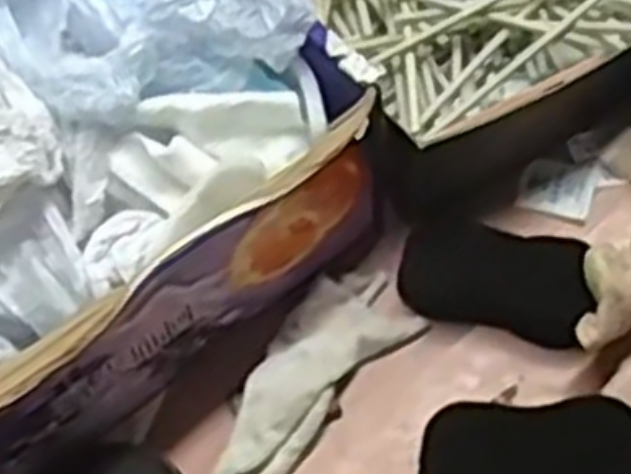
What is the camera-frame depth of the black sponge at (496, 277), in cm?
74.5
